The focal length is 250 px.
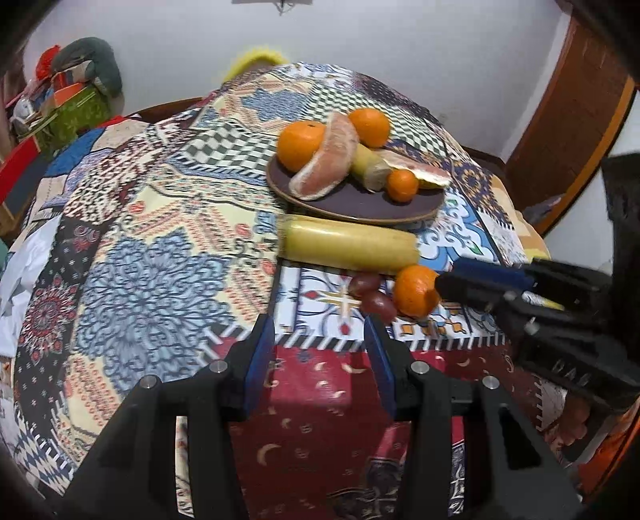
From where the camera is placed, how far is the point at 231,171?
0.774ft

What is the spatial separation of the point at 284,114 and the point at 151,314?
357 mm

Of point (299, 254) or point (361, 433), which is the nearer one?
point (361, 433)

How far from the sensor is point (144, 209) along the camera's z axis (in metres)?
0.18

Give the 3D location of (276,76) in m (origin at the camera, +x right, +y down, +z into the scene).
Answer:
(-0.093, -0.383, 0.410)

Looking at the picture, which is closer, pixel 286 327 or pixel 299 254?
pixel 286 327

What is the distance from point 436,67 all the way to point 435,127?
1147 mm

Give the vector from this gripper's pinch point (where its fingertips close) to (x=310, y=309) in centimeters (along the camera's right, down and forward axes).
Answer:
(-0.7, 0.0, 3.1)

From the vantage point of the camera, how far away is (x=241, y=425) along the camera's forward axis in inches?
4.11

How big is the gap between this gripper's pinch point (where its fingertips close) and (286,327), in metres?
0.03

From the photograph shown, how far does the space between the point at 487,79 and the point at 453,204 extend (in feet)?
5.85

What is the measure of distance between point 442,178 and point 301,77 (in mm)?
403

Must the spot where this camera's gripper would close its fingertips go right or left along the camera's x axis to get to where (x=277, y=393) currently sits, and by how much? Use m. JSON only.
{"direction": "left", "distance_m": 0.024}

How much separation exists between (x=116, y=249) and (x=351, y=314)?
190 mm

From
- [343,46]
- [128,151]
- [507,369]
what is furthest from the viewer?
[343,46]

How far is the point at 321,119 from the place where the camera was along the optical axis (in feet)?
1.21

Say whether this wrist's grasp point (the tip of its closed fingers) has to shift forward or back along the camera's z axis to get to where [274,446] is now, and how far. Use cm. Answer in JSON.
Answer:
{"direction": "back", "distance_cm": 3.0}

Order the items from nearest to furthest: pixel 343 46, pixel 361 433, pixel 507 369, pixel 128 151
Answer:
pixel 361 433 → pixel 507 369 → pixel 128 151 → pixel 343 46

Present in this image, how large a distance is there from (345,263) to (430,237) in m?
0.10

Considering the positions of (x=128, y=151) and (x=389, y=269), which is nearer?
(x=389, y=269)

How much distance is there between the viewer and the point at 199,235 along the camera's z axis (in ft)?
0.59

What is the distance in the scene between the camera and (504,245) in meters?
0.23

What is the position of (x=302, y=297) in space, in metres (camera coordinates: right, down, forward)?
(-0.013, 0.027, 0.168)

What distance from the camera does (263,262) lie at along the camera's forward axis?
18.0 cm

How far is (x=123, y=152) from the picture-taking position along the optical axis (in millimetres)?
229

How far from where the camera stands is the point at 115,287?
0.13 metres

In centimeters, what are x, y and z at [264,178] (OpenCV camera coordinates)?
(-5.9, -8.3, 24.1)
